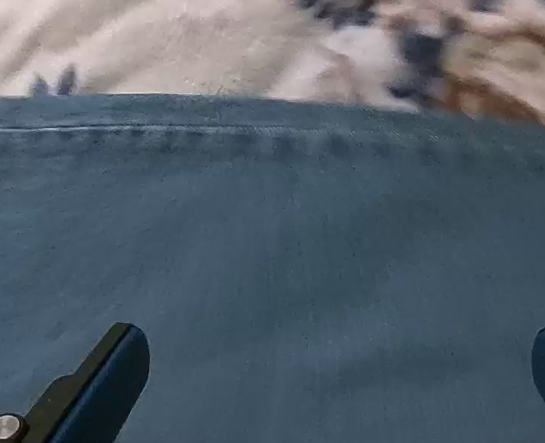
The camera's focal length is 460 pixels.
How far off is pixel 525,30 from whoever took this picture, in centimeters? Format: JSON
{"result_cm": 18.5}
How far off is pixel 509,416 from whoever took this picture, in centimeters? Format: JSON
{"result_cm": 17.9}
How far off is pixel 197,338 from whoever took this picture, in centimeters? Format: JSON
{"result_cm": 19.4}
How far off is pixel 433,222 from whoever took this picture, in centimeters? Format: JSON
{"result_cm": 19.1}
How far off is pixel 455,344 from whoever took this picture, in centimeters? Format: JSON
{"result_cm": 18.5}
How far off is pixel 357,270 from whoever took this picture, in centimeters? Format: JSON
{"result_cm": 19.2}
